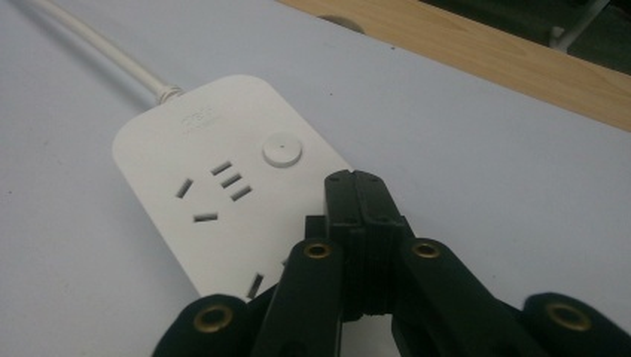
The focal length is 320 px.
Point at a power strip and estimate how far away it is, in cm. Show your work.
Position in the image: (226, 162)
Edges: (160, 230), (313, 130)
Size in pixels = √((313 - 160)² + (230 - 130)²) = 183 px
True size ≈ 6.5 cm
Distance = focal length · true size / size in pixels = 320 · 6.5 / 183 = 11.4 cm
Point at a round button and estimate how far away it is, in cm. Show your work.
Position in the image: (283, 145)
Edges: (269, 137), (294, 163)
Size in pixels = √((294 - 269)² + (163 - 137)²) = 36 px
True size ≈ 1.4 cm
Distance = focal length · true size / size in pixels = 320 · 1.4 / 36 = 12.4 cm
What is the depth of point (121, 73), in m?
0.172
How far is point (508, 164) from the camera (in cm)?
17.3
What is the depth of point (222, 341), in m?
0.053
